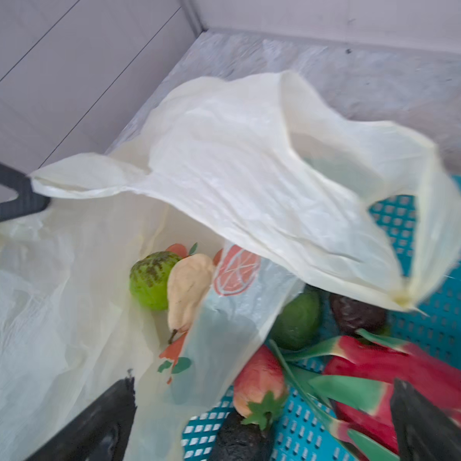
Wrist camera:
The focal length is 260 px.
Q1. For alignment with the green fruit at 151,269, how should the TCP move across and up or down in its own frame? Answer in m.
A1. Move 0.138m to the left and 0.081m down.

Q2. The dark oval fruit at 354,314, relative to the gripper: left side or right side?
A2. Confirmed: right.

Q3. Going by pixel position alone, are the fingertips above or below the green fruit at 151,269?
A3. The fingertips appear below the green fruit at 151,269 in the shot.

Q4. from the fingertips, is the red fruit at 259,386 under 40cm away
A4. yep

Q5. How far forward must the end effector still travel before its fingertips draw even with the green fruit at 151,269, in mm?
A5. Still 198mm.

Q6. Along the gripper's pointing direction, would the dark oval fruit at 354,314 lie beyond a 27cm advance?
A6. nope

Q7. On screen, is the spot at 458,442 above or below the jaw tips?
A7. In the photo, the spot at 458,442 is below the jaw tips.

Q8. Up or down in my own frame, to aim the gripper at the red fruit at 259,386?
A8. Shift down.

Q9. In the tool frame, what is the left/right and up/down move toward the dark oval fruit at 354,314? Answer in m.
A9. It's 0.082m to the right and 0.078m down.

